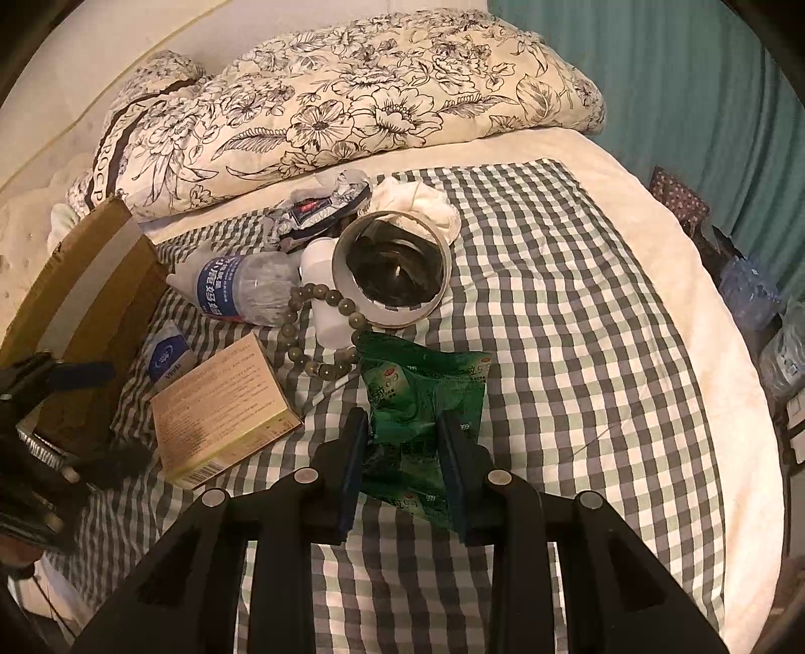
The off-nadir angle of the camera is 38°.
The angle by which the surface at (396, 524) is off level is 0°.
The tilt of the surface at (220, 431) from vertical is 84°.
